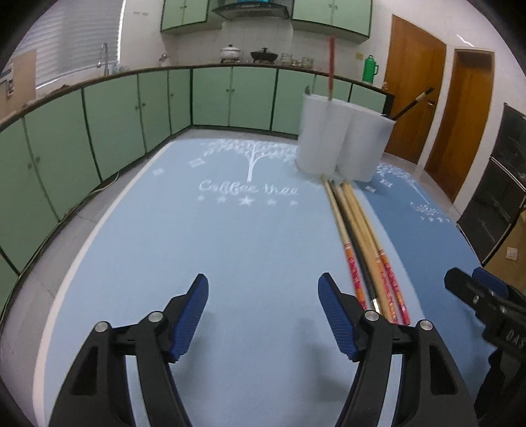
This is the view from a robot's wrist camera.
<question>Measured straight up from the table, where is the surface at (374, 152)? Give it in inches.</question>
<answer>Its height is 2.3 inches.</answer>
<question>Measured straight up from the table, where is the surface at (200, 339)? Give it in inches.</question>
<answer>Its height is 0.0 inches.</answer>
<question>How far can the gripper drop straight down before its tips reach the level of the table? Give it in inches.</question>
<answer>The drop is 1.2 inches.</answer>
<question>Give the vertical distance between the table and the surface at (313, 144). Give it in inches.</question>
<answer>Its height is 1.9 inches.</answer>
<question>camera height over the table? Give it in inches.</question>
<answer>The camera is at 5.7 inches.</answer>
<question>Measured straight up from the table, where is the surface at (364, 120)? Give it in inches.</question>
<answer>It's 4.2 inches up.</answer>
